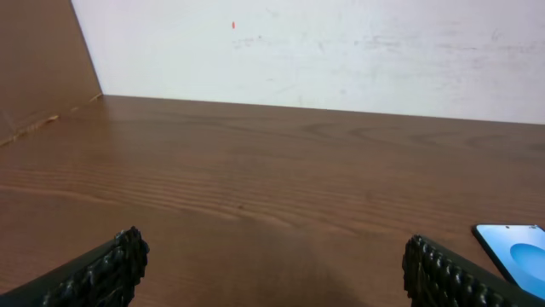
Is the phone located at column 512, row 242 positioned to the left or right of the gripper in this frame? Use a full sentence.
Horizontally, the phone located at column 512, row 242 is offset from the gripper to the right.
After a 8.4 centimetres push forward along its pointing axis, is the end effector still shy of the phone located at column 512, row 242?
Yes.
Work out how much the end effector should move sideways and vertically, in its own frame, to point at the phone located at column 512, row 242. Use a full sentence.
The alignment correction needed for the phone located at column 512, row 242 in the gripper frame is 25.5 centimetres to the right and 14.2 centimetres down.
